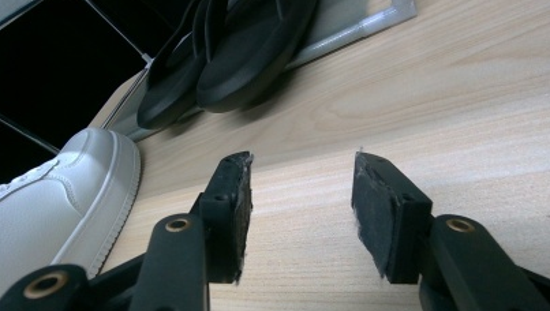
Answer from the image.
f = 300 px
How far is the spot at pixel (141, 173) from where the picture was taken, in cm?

Approx. 29.7 cm

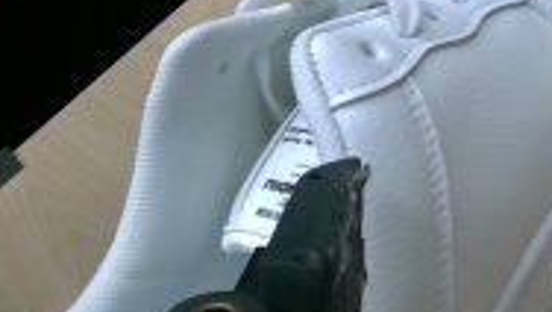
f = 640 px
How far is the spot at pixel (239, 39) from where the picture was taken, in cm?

Approx. 17.0 cm

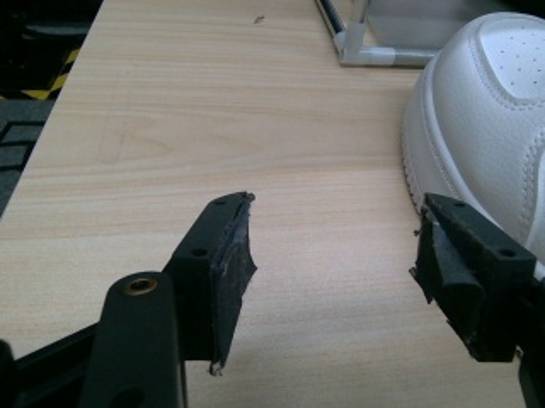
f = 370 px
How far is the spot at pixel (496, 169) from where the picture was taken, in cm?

Approx. 12.2 cm

